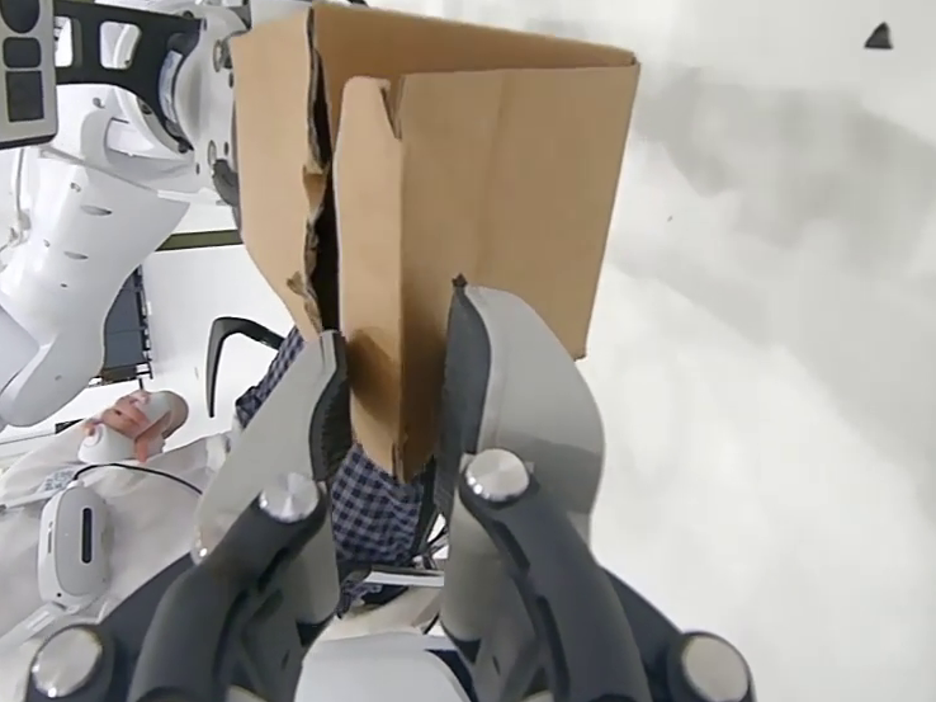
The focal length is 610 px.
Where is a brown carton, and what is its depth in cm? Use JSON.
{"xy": [402, 154], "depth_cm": 10.8}
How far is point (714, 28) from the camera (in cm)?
21.0
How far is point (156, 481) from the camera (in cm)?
81.2
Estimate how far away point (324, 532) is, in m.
0.084
